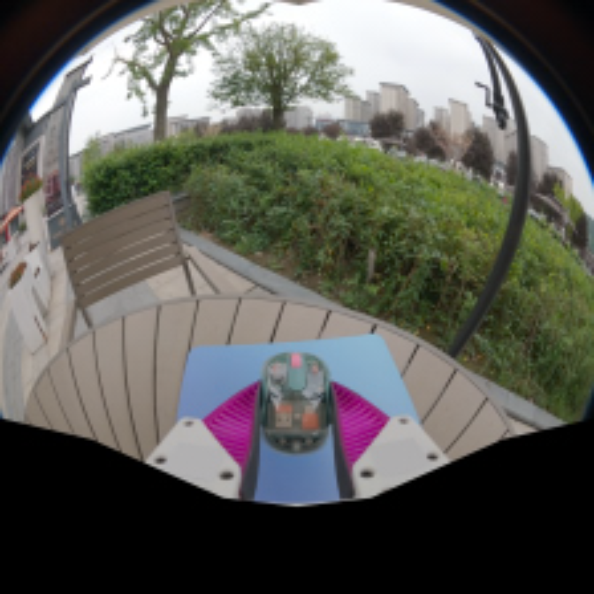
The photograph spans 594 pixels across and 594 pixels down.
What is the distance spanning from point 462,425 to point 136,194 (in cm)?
343.9

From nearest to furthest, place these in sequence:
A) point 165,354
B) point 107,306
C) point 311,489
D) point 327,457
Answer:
point 311,489 < point 327,457 < point 165,354 < point 107,306

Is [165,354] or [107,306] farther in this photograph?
[107,306]

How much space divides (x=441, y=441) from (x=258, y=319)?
297 mm

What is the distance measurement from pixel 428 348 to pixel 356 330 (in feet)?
0.369

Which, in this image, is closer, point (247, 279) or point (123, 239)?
point (123, 239)

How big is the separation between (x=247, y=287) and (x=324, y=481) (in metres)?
1.558

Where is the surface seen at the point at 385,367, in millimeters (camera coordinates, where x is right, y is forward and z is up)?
(110, 265, -88)

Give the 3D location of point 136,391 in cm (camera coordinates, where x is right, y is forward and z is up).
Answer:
(-20.2, 21.9, -11.9)

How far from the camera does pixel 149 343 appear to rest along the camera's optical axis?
282 millimetres

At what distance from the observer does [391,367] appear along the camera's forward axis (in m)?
0.265

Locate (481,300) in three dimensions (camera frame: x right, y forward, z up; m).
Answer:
(0.536, 0.515, -0.014)

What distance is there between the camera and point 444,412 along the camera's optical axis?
21.2 centimetres

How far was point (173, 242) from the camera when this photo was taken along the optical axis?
2.397ft

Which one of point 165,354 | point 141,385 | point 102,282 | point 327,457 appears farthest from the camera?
point 102,282

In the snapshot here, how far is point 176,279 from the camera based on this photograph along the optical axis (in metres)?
1.759

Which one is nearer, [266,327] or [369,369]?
[369,369]

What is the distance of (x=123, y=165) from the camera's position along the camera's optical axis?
1.878 m

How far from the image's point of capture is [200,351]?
0.275 metres

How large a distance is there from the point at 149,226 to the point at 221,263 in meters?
1.262

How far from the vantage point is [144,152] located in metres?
2.031

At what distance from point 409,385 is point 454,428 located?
0.088 metres

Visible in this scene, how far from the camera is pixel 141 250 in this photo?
0.667 metres
